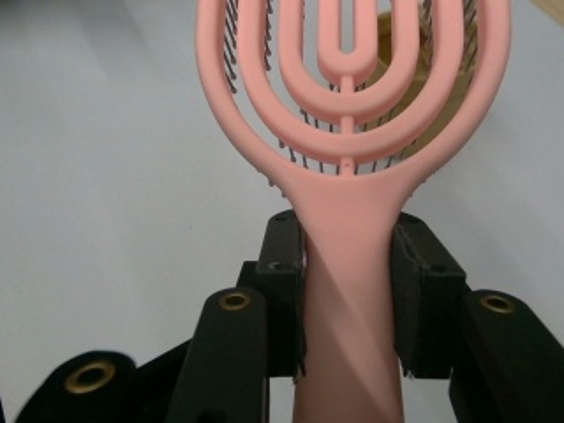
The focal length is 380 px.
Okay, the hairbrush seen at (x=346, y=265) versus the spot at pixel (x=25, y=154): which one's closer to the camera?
The hairbrush seen at (x=346, y=265) is nearer the lens.
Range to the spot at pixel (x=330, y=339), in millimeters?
The camera is 81 mm from the spot at pixel (x=330, y=339).
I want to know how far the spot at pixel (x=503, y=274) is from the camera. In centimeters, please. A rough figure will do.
About 23 cm from the camera.
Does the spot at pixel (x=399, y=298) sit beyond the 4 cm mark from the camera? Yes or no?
Yes.
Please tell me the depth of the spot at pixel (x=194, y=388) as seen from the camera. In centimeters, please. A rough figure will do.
Roughly 5 cm from the viewpoint.
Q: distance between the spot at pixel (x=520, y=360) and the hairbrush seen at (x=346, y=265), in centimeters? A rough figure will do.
Somewhere around 4 cm.
